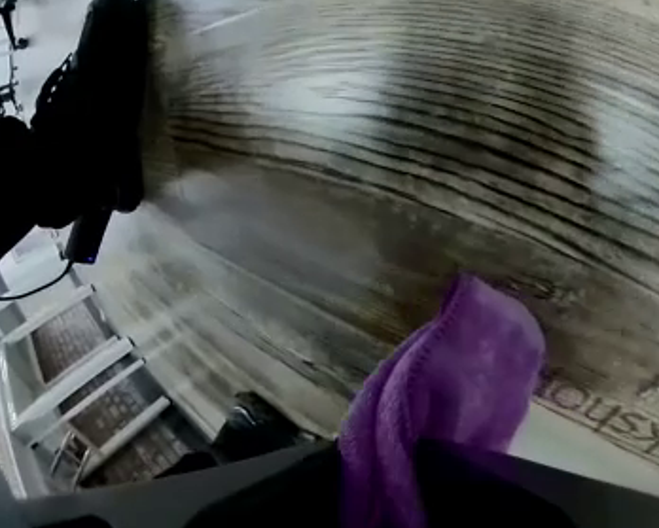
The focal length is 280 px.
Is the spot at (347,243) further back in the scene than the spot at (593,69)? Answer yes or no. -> yes
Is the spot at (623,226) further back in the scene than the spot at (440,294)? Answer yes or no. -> no
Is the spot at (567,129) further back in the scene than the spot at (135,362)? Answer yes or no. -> no
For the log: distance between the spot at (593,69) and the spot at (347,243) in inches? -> 5.7 inches
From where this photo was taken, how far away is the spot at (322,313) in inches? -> 8.6 inches
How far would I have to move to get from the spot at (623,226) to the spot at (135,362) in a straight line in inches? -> 69.3 inches
